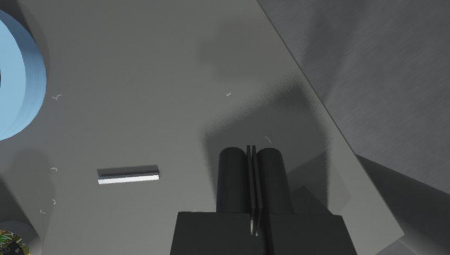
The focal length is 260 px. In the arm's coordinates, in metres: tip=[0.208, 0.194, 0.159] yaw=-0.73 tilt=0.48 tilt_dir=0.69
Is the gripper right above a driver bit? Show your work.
Driver bit: at (129, 178)
Spot straight below the gripper: (230, 126)
Gap right in the picture ≈ -0.084 m
Gap up in the picture ≈ -0.043 m
Picture right, in the arm's axes = (cos(yaw), sin(yaw)) = (cos(-0.73), sin(-0.73)) = (0.745, -0.667)
Picture up, in the arm's axes = (-sin(yaw), cos(yaw)) = (0.667, 0.745)
Move = gap right · picture right + gap up · picture up = -0.084 · (0.745, -0.667) + (-0.043) · (0.667, 0.745) = (-0.091, 0.024) m
Target = tip + move = (0.208, 0.194) + (-0.091, 0.024) = (0.117, 0.218) m
Distance to move = √((-0.091)² + 0.024²) = 0.094 m
Lined up (within 0.02 m)? 0.094 ≥ 0.02, so no
